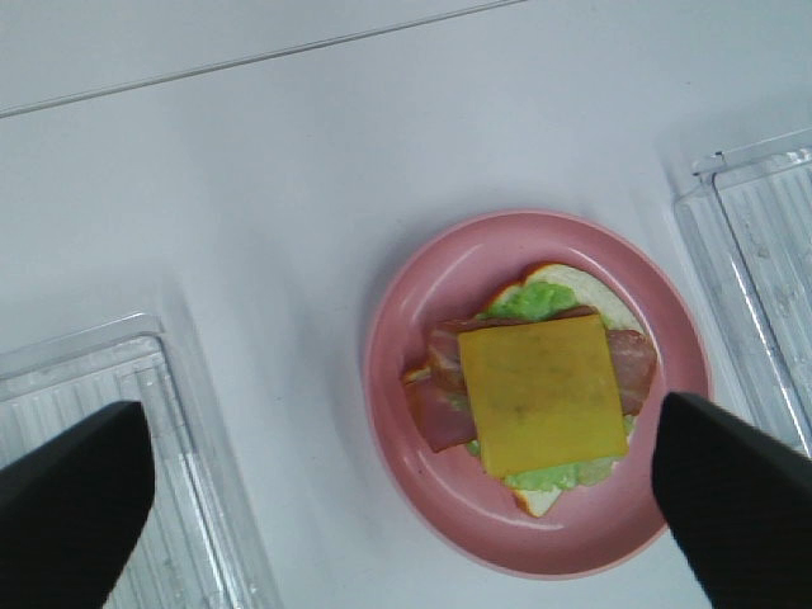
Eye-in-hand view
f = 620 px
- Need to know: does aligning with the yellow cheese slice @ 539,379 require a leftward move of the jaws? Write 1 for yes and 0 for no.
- 0
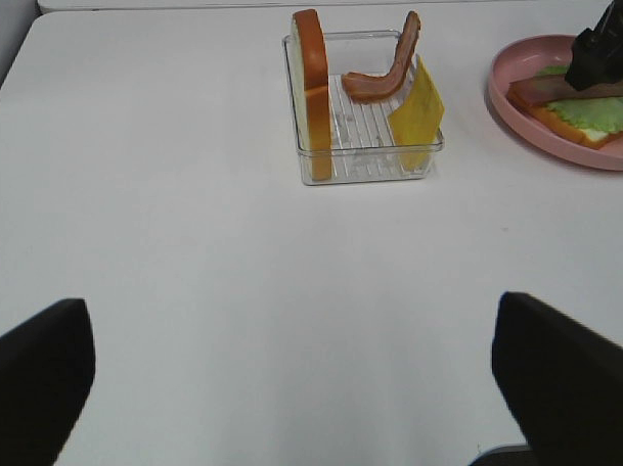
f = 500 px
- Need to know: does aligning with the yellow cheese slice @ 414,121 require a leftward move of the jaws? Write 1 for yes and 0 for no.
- 0
